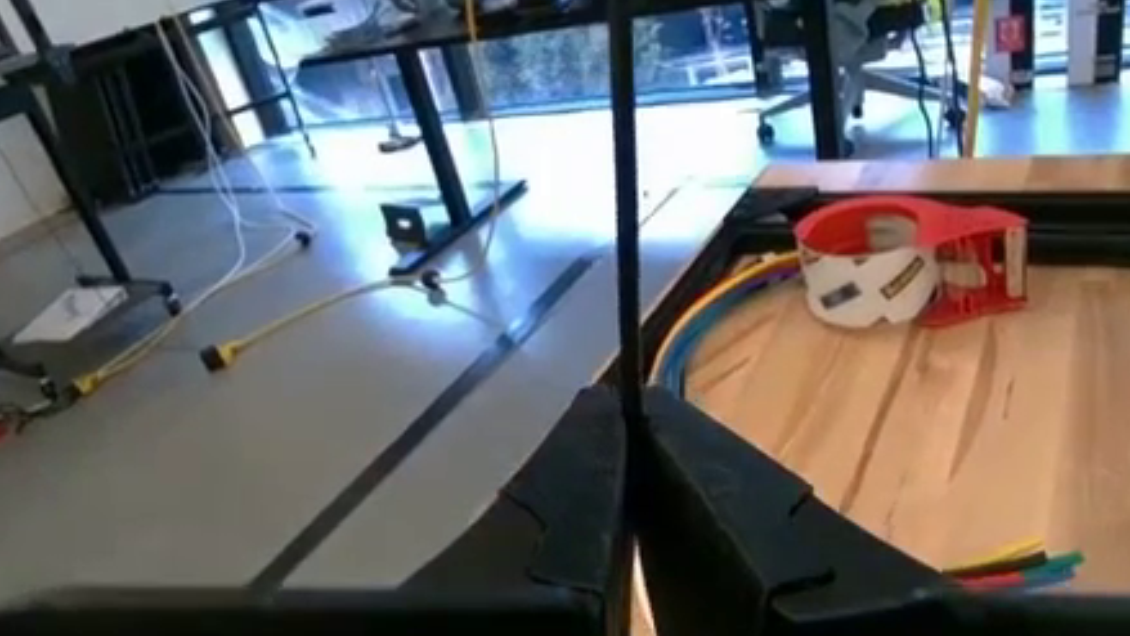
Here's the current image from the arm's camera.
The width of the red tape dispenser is 0.08 meters.
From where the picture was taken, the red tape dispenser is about 0.50 meters away.
